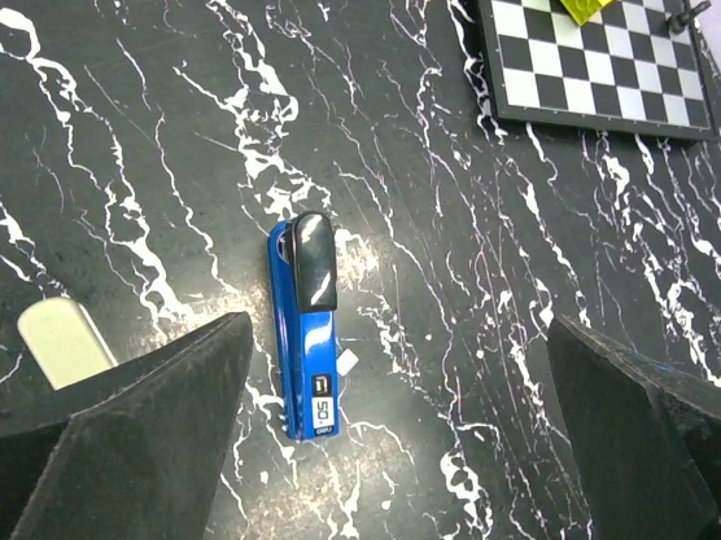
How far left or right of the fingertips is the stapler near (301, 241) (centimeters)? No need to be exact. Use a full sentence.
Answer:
The sideways correction needed to align the end effector with the stapler near (301, 241) is 6 centimeters left.
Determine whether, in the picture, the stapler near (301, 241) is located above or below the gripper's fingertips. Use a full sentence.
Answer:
In the picture, the stapler near (301, 241) is above the gripper's fingertips.
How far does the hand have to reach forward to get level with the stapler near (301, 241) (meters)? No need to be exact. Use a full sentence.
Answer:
The forward distance from the fingertips along the approach axis to the stapler near (301, 241) is 0.13 meters.
